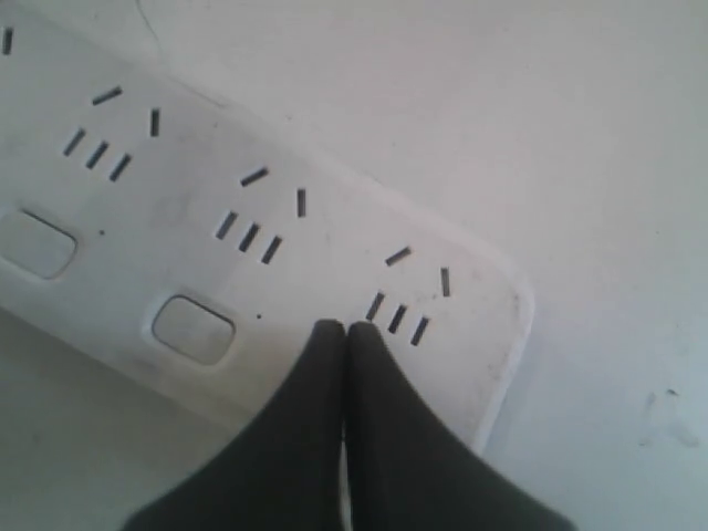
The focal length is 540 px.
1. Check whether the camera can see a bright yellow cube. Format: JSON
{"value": false}
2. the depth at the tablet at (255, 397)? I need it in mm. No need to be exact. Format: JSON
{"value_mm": null}
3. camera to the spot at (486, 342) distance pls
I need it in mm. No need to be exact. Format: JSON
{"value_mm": 147}
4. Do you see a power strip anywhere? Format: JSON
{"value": true}
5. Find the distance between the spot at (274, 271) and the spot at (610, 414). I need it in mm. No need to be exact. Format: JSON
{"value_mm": 99}
